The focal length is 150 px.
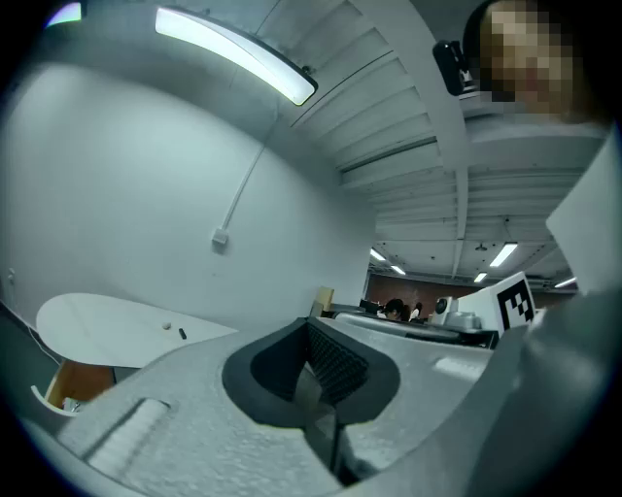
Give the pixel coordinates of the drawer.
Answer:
(71,386)

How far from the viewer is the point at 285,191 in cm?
123.7

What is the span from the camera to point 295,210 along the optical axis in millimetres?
1312

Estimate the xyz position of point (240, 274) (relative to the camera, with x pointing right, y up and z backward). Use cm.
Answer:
(-51.1, -20.4, -102.2)

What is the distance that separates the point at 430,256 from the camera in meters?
3.306

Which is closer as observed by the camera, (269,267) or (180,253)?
(180,253)

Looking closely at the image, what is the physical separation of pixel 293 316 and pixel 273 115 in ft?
6.432

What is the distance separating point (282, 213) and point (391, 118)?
125.6 cm

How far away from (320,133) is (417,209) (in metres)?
1.778

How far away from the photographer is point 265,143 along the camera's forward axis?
1093mm

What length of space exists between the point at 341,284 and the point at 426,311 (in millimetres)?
4847

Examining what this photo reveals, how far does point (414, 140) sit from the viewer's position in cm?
100.5

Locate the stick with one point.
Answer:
[183,333]

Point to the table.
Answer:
(106, 324)

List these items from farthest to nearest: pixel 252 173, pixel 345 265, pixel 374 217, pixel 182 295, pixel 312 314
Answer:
pixel 374 217 > pixel 345 265 > pixel 312 314 > pixel 252 173 > pixel 182 295

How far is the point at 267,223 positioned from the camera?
1149 millimetres

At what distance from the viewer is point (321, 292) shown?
4.785 ft

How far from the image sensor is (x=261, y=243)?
1.122 metres

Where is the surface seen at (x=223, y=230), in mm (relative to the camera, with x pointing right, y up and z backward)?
(-579, 109, -901)

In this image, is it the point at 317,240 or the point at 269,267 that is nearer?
the point at 269,267
